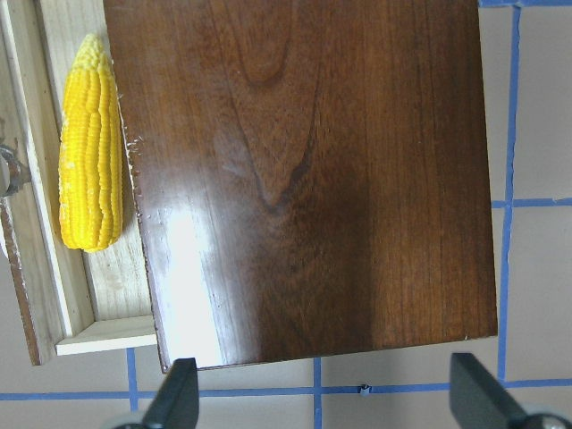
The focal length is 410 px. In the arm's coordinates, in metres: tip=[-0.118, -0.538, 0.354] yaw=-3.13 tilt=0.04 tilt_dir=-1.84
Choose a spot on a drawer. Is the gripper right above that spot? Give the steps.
Drawer: pixel (84, 303)
Where the gripper would land: (304, 278)
Error right in the image ≈ -0.208 m
Error up in the image ≈ -0.039 m
Image right, in the arm's axes = (cos(yaw), sin(yaw)) = (cos(-3.13), sin(-3.13)) = (-1.000, -0.012)
Image up, in the arm's axes = (-sin(yaw), cos(yaw)) = (0.012, -1.000)
Move = error right × image right + error up × image up = -0.208 × (-1.000, -0.012) + (-0.039) × (0.012, -1.000) = (0.208, 0.041) m
Goal = tip + move = (-0.118, -0.538) + (0.208, 0.041) = (0.090, -0.497) m
Distance to move = √(0.208² + 0.041²) = 0.212 m
Lined up (within 0.02 m)? 0.212 ≥ 0.02, so no
